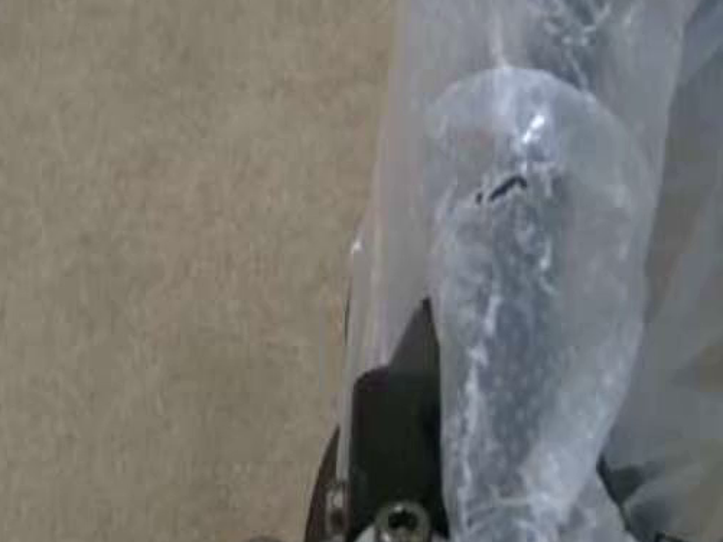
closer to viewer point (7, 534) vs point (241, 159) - Point (7, 534)
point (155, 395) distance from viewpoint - 459 mm
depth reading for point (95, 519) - 419 mm
